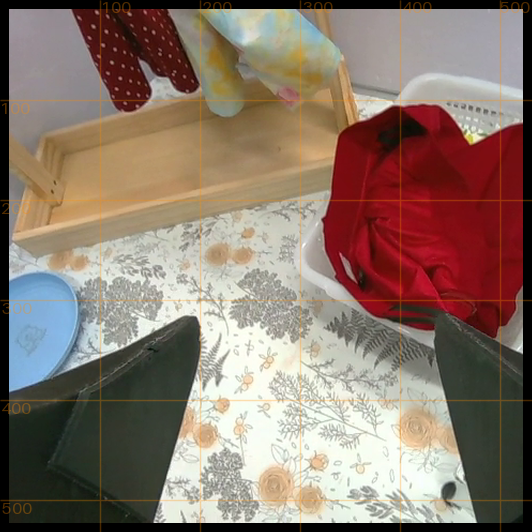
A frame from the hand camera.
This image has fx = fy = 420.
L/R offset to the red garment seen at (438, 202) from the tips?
right by 13.1 centimeters

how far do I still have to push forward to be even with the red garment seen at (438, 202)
27.8 centimeters

